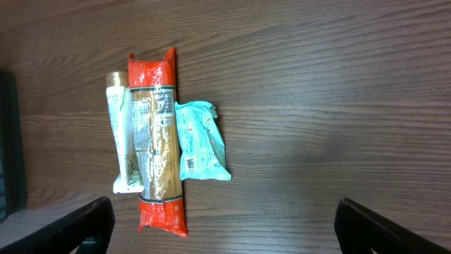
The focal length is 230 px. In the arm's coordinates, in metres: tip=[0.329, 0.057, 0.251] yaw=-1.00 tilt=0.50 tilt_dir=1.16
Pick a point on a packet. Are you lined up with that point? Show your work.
Packet: pixel (202, 161)
Spot straight below the gripper: (274, 145)
Error right in the picture ≈ -0.107 m
Error up in the picture ≈ -0.025 m
Picture right, in the arm's axes = (cos(yaw), sin(yaw)) = (cos(-1.00), sin(-1.00)) = (0.540, -0.841)
Picture up, in the arm's axes = (-sin(yaw), cos(yaw)) = (0.841, 0.540)
Move = error right × picture right + error up × picture up = -0.107 × (0.540, -0.841) + (-0.025) × (0.841, 0.540) = (-0.079, 0.076) m
Goal = tip + move = (0.329, 0.057) + (-0.079, 0.076) = (0.250, 0.133) m
Distance to move = √((-0.079)² + 0.076²) = 0.110 m
Lined up (within 0.02 m)? 0.110 ≥ 0.02, so no
